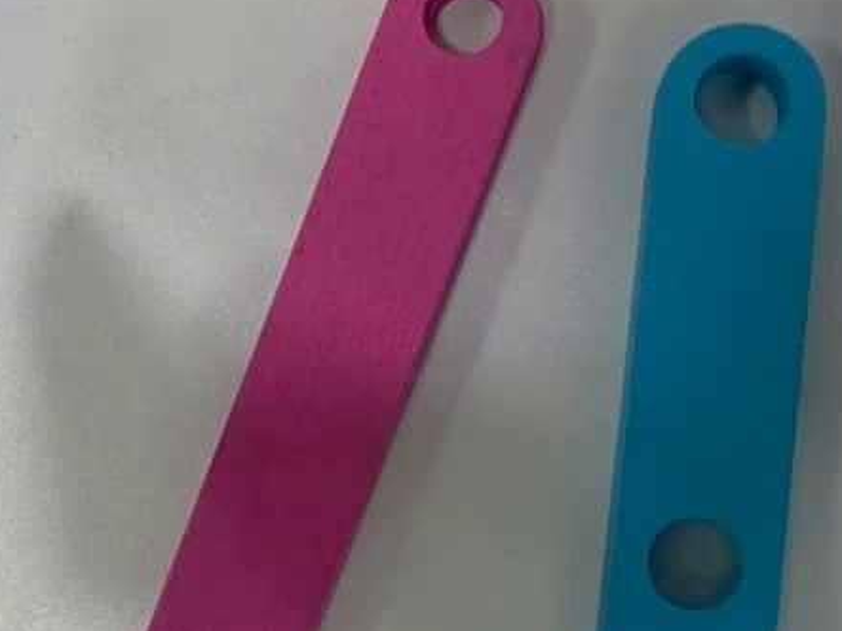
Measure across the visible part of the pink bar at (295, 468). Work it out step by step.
Real size ≈ 1.8 cm
Edge pixels: (219, 439), (370, 497)
Size in pixels = √((370 − 219)² + (497 − 439)²) = 162 px
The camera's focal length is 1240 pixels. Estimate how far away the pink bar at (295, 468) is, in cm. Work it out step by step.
Distance = focal length × real size / size in pixels = 1240 × 1.8 / 162 = 13.8 cm
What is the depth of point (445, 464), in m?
0.143
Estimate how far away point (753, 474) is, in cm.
13.0
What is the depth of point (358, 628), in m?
0.143
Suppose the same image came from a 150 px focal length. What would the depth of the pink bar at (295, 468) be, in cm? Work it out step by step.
Distance = focal length × real size / size in pixels = 150 × 1.8 / 162 = 1.7 cm
